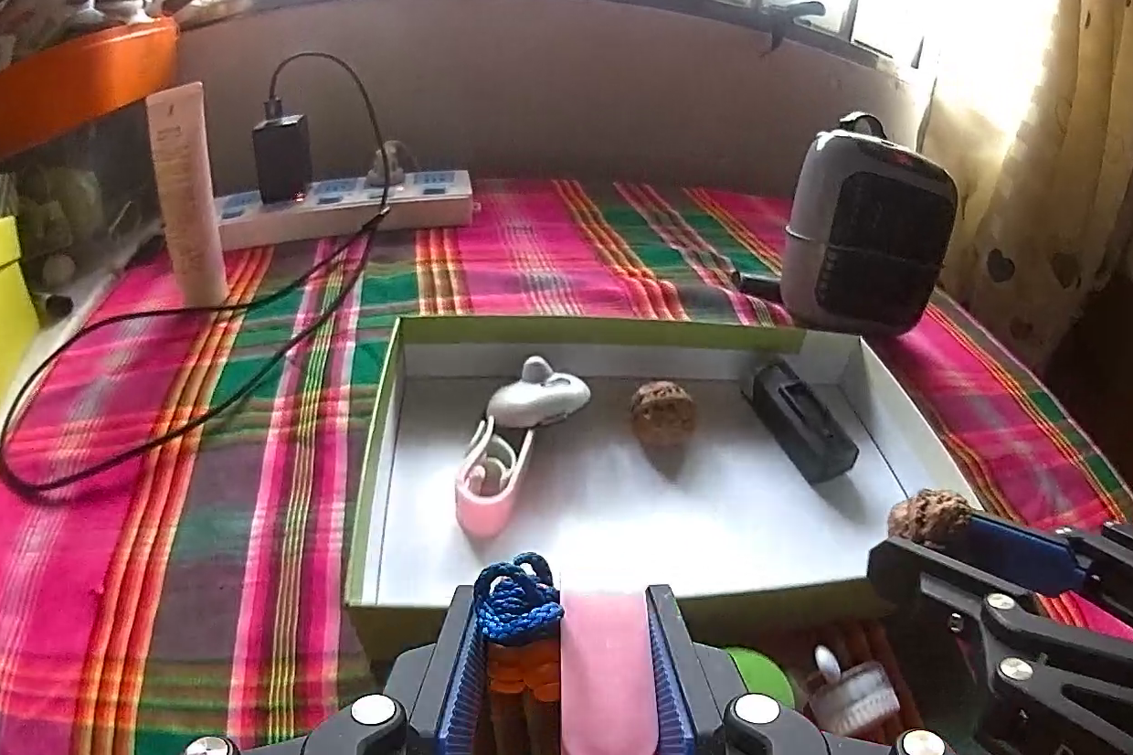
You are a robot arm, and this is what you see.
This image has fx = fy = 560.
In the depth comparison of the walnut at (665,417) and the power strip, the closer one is the walnut.
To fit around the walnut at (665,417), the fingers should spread 1.1 inches.
